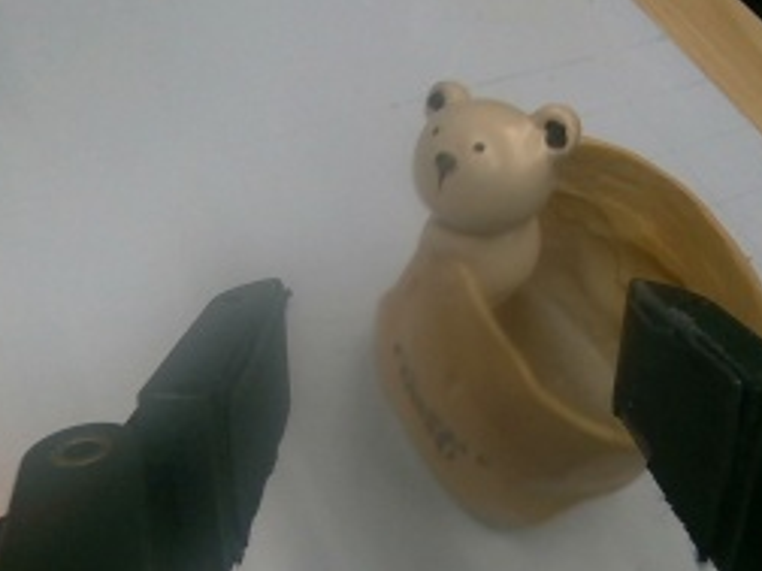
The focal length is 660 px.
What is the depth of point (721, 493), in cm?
7.8
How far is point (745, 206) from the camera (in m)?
0.265
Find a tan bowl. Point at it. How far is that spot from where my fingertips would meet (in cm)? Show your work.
Where the fingertips would meet: at (453, 349), depth ≈ 11.2 cm
Tan bowl: at (497, 376), depth ≈ 13.0 cm
Ahead = object depth - fingertip depth = 13.0 - 11.2 = 1.8 cm
Right of the fingertips ≈ 1.0 cm
Down from the fingertips ≈ 0.6 cm
Straight-line distance = √(ahead² + right² + down²) = √(1.8² + 1.0² + 0.6²) = 2.1 cm
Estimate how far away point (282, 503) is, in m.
0.178
